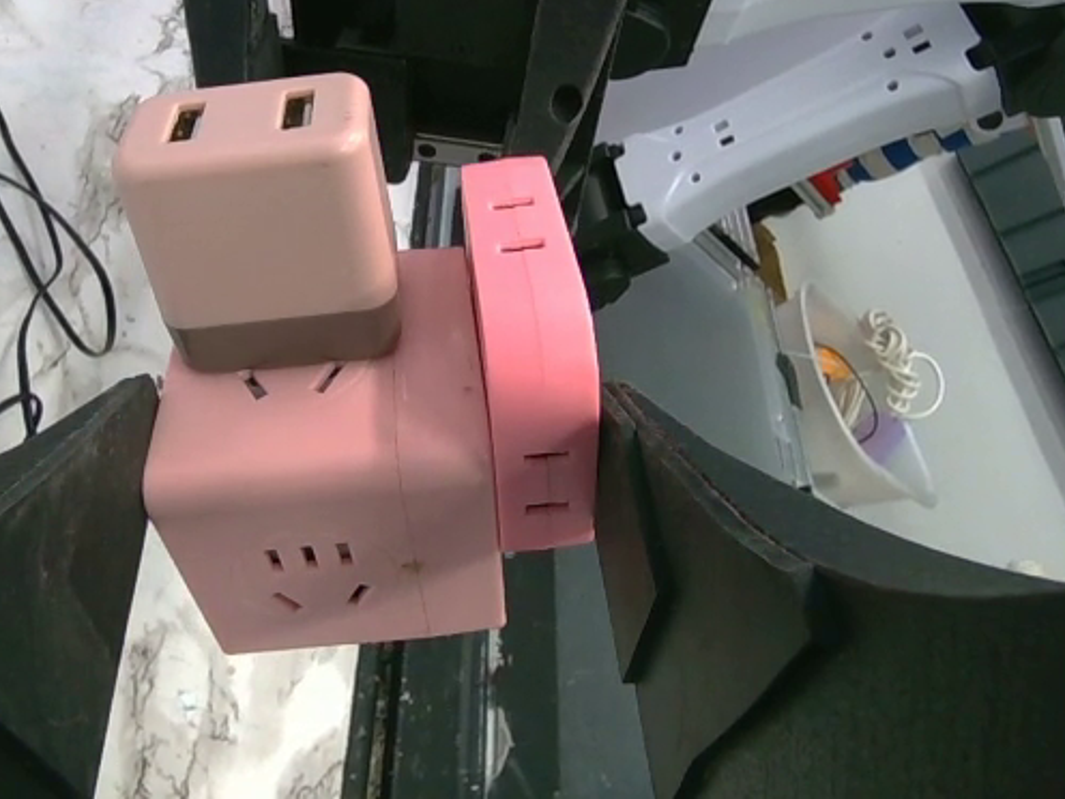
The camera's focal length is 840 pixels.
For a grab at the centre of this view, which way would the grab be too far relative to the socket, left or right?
Right
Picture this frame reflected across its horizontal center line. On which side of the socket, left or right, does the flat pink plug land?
Right
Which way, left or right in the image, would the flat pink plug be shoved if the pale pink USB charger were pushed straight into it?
Right
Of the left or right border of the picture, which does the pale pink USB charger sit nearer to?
Left
